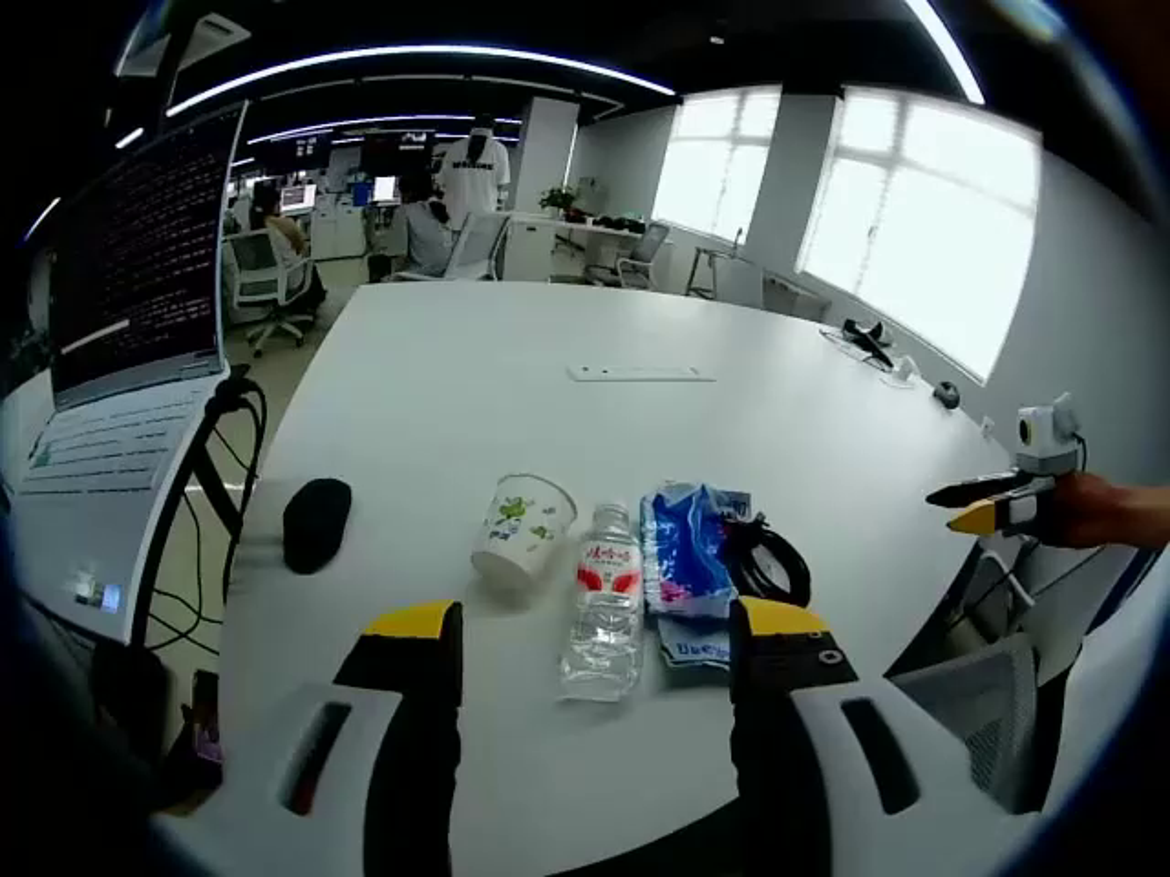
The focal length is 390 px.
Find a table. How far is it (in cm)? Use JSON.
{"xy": [549, 419], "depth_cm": 50.5}
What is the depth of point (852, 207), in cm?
203.1
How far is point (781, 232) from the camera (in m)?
2.672
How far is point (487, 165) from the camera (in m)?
2.090
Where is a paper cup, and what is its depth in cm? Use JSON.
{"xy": [525, 528], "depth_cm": 28.1}
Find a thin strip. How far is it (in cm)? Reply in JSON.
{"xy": [640, 373], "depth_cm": 67.7}
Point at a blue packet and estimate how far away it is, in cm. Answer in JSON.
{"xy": [693, 549], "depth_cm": 31.9}
